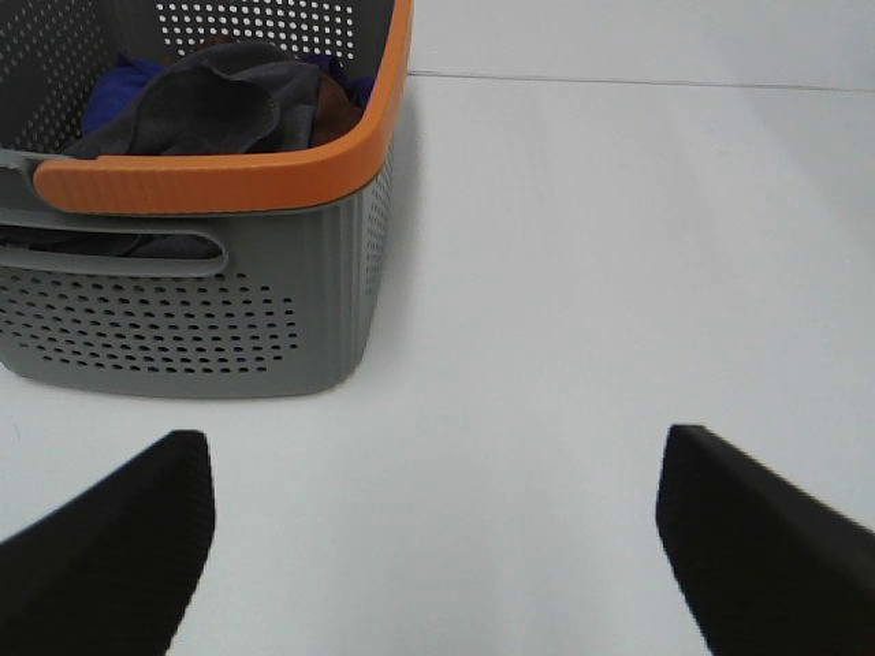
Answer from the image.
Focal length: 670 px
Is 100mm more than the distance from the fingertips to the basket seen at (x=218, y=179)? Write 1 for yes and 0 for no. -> 0
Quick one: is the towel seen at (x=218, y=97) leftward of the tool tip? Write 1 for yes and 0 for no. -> 1
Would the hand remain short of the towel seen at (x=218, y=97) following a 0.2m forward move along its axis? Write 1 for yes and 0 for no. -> 1
